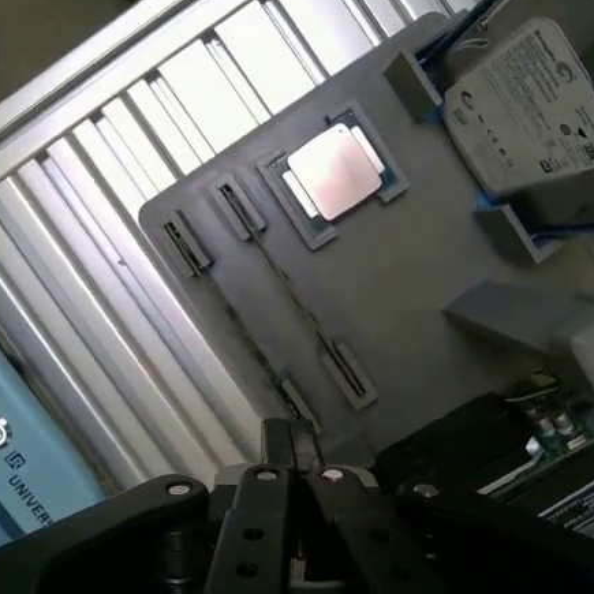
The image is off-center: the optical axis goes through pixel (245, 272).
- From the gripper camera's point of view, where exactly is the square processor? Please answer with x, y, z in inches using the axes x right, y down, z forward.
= (1.9, -2.2, 11.4)
